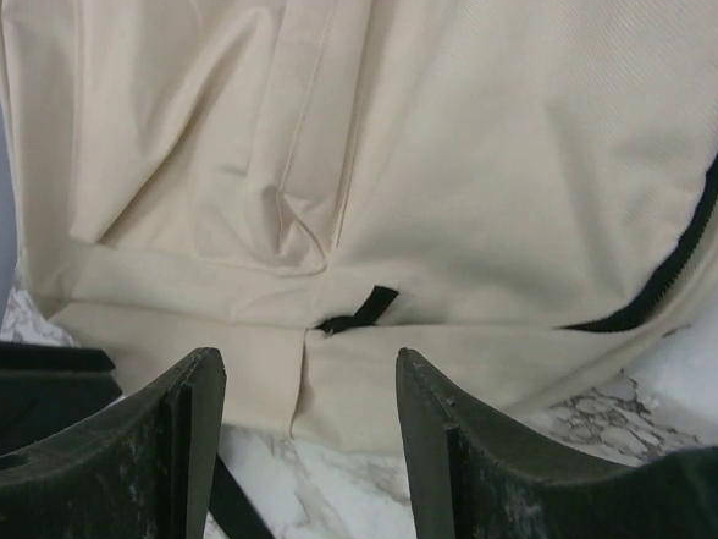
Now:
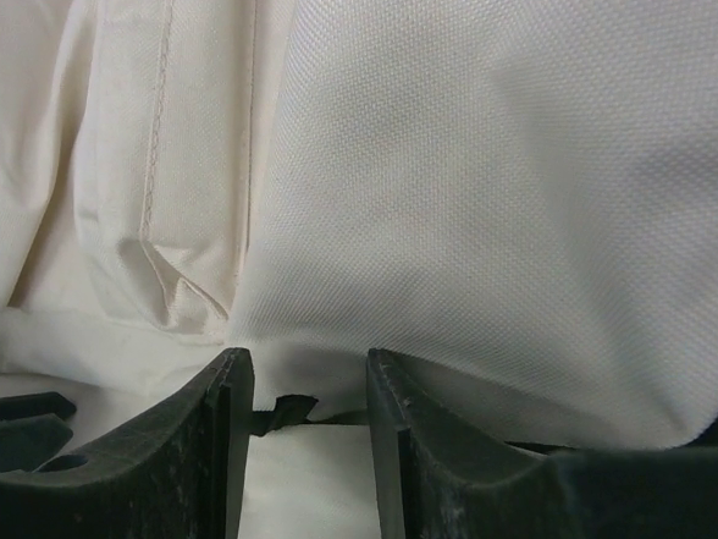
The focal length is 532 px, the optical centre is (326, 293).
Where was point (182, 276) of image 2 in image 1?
[297, 219]
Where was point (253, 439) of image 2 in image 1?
[335, 339]
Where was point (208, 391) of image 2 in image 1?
on the gripper
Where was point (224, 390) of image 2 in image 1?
on the gripper
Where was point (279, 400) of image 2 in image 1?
[362, 307]
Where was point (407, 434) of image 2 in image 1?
on the gripper
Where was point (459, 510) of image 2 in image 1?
on the gripper
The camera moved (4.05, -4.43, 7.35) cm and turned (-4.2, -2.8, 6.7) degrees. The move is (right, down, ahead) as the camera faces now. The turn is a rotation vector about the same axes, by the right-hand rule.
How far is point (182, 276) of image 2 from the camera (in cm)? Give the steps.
In image 1: (297, 219)
Lens distortion: small
Without the rotation = (297, 219) rotated by (4.2, 2.8, -6.7) degrees = (312, 181)
Parallax in x = 312 - 182 = 130 px
Pixels from centre = 312 - 326 = -14 px
Depth = (focal length × move right - pixels from centre × move ahead) / parallax = (532 × 4.05 - (-14) × 7.35) / 130 = (2154.6 - (-102.9)) / 130 = 2257.5 / 130 = 17.4 cm
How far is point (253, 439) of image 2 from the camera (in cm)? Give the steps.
In image 1: (335, 339)
Lens distortion: small
Without the rotation = (335, 339) rotated by (4.2, 2.8, -6.7) degrees = (364, 297)
Parallax in y = 297 - 439 = -142 px
Pixels from centre = 297 - 293 = 4 px
Depth = (focal length × move down - pixels from centre × move ahead) / parallax = (532 × (-4.43) - 4 × 7.35) / (-142) = (-2356.76 - 29.4) / (-142) = -2386.16 / (-142) = 16.8 cm
